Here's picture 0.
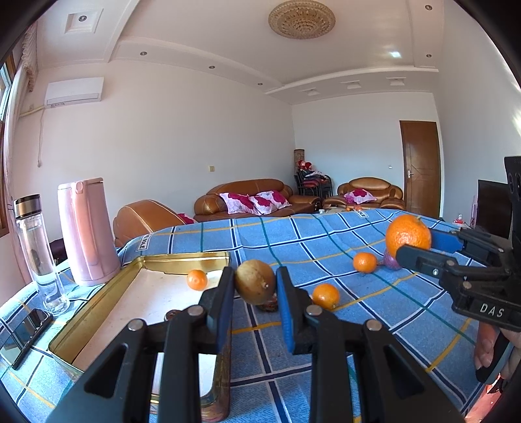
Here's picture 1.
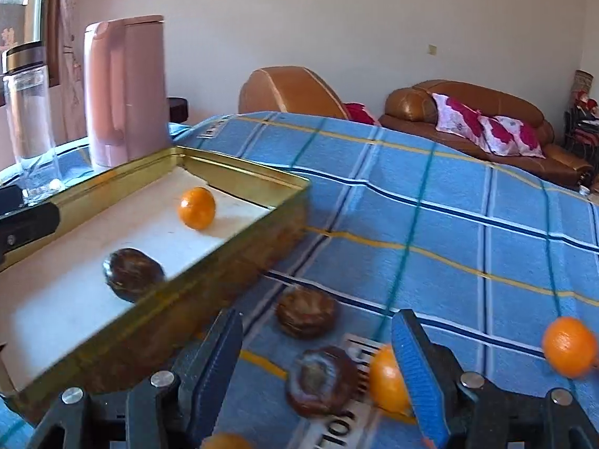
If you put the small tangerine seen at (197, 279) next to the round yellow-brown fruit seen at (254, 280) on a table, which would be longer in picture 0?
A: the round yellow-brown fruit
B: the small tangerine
B

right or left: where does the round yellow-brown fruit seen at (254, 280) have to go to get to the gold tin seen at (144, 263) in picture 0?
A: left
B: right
A

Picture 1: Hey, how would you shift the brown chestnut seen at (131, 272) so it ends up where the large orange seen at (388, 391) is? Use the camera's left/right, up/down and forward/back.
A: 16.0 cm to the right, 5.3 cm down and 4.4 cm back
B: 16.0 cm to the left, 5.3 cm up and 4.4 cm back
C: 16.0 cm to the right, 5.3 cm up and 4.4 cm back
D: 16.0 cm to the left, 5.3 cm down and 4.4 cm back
A

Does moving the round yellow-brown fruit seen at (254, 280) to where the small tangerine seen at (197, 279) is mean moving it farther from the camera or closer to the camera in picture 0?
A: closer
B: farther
B

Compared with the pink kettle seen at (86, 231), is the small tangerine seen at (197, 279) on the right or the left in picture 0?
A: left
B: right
B

